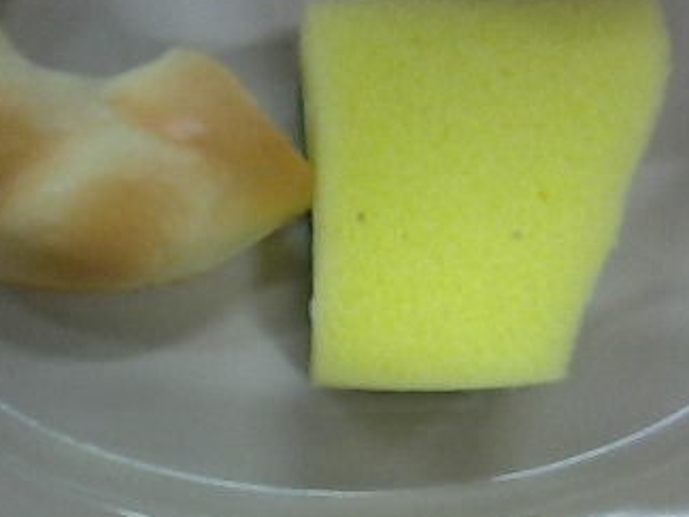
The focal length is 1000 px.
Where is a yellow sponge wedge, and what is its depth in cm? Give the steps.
Position in the image: (483, 120)
Edge pixels: (315, 191), (626, 191)
Span in the image = 626 - 315 = 311 px
Real span ≈ 5.0 cm
Depth = focal length * real span / span in the image = 1000 * 5.0 / 311 = 16.1 cm
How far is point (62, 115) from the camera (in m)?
0.151
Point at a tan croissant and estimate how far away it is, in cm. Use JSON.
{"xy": [43, 177], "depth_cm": 14.8}
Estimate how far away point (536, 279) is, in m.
0.161
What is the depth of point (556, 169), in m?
0.157
